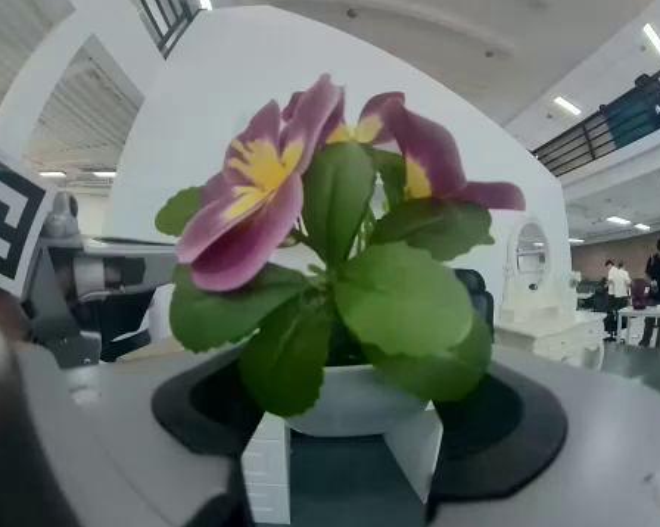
> Depth of pixel <341, 78> from the viewer? (in m)
1.30 metres
> Depth of pixel <457, 69> from the viewer? (in m)
2.98 metres
> Depth of pixel <156, 331> from the viewer? (in m)
0.93 metres
